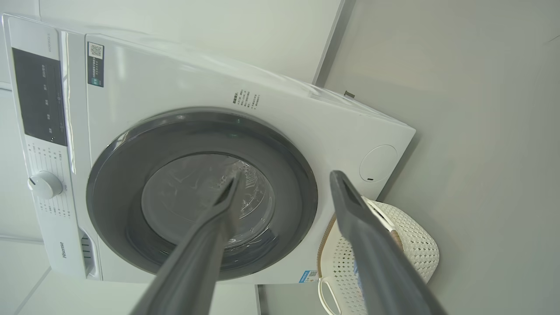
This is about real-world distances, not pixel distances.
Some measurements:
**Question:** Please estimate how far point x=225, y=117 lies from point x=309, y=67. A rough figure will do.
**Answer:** 0.78 metres.

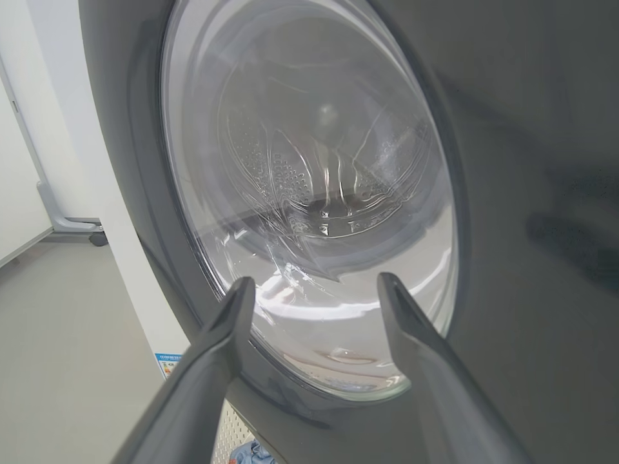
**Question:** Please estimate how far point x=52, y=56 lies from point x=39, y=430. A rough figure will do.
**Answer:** 0.62 metres.

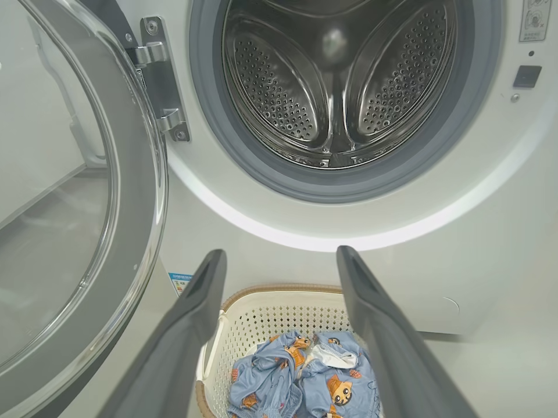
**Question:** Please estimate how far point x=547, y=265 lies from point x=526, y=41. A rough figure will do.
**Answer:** 0.66 metres.

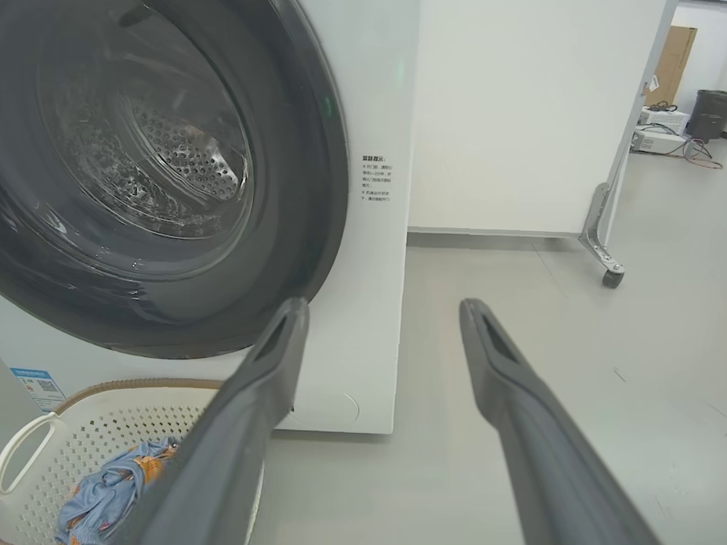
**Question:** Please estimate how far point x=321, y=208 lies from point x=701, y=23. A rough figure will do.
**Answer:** 3.41 metres.

